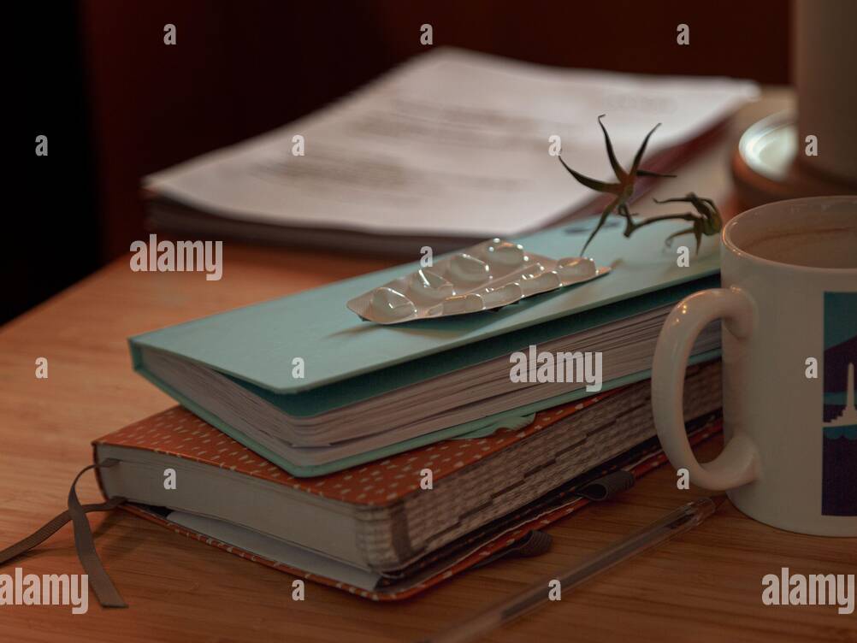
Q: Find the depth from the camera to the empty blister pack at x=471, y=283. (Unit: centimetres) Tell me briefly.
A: Estimated at 57.6 centimetres.
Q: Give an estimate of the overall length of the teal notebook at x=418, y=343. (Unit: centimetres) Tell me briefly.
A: Around 17.6 centimetres long.
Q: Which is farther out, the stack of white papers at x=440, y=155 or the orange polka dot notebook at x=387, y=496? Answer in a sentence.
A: The stack of white papers is the more distant one.
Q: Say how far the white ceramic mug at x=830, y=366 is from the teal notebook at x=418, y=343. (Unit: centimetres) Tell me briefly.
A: Roughly 12.2 centimetres.
